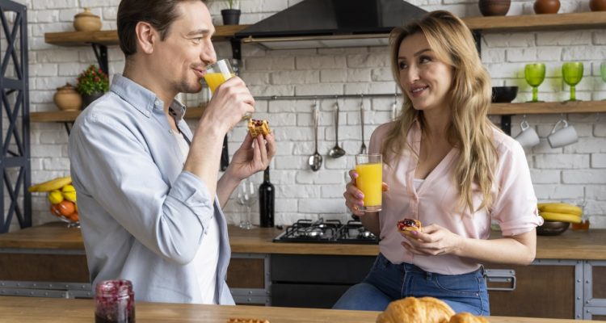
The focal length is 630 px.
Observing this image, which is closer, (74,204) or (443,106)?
(443,106)

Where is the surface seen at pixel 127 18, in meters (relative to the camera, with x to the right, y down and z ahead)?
(-0.49, -0.40, 1.76)

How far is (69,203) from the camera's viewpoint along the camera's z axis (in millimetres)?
3607

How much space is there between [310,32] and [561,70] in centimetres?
134

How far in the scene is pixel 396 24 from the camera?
9.71 feet

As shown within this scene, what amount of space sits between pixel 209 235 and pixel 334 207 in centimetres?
194

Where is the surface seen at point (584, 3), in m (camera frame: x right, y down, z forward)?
(1.51, -0.85, 3.40)

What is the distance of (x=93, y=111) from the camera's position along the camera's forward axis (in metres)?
1.60

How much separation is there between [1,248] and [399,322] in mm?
2783

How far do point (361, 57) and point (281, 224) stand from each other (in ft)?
3.54

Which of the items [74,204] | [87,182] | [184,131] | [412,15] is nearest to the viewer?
[87,182]

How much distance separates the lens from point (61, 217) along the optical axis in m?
3.63

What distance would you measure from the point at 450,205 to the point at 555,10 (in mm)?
1675

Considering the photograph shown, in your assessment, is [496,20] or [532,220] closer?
[532,220]

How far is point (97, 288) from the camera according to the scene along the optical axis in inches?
48.6

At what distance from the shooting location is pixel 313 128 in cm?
370

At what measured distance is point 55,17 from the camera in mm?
3904

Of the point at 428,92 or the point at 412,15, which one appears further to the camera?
the point at 412,15

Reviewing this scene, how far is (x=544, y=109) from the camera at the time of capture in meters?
3.18

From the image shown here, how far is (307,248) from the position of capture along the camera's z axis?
9.80 ft

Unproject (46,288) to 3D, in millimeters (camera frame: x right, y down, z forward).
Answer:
(-1318, 654, 3248)

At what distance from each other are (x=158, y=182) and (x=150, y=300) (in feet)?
1.10

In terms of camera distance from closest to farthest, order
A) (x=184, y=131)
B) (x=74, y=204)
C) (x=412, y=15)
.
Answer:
(x=184, y=131) → (x=412, y=15) → (x=74, y=204)
